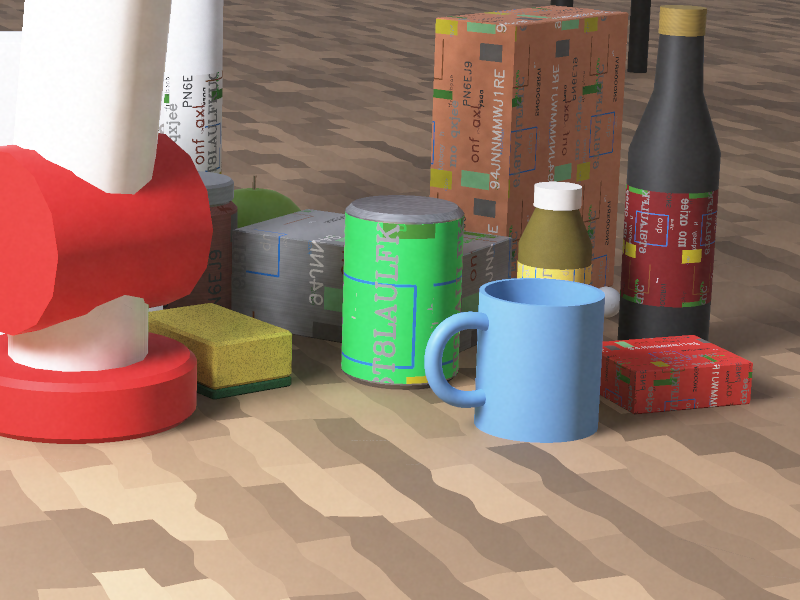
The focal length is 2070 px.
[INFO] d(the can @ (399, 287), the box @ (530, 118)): 0.24 m
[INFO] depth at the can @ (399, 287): 1.26 m
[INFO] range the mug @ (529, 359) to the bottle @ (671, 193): 0.21 m
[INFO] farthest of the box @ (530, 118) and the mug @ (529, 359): the box
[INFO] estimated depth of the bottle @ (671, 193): 1.33 m
